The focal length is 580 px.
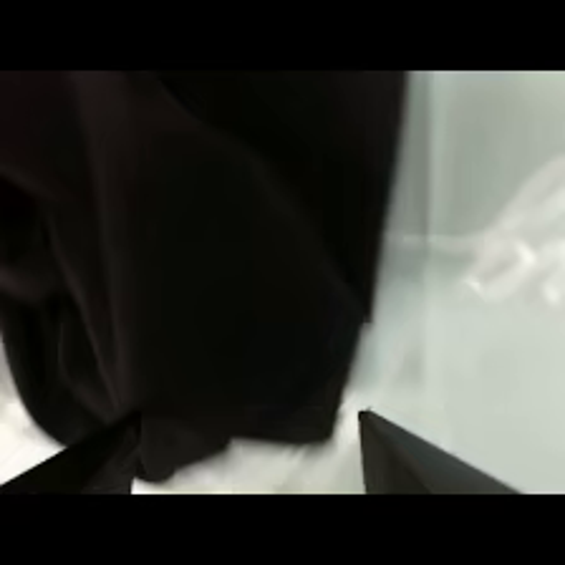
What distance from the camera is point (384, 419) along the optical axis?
0.609 ft

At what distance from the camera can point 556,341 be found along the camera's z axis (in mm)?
168

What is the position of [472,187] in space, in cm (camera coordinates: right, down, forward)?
(6.6, -3.6, 16.7)

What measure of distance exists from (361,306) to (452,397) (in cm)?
4.2

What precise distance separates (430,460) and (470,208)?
0.241ft

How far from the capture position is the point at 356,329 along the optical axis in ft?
0.650

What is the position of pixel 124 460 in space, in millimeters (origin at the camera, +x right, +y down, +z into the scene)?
(-36, 44, 172)

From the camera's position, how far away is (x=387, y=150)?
17.2 cm

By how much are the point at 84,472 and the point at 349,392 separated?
0.104m

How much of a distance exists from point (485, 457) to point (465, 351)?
37mm

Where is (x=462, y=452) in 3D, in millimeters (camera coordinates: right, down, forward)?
(73, 47, 194)

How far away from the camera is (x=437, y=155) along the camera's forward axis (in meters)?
0.167

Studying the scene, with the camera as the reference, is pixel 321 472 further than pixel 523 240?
Yes

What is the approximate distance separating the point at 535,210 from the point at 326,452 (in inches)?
4.64

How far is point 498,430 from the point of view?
0.186 meters

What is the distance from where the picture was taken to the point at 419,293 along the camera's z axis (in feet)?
0.604

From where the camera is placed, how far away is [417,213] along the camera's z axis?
176mm

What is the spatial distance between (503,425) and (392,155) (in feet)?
0.302

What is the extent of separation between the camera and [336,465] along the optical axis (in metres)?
0.227
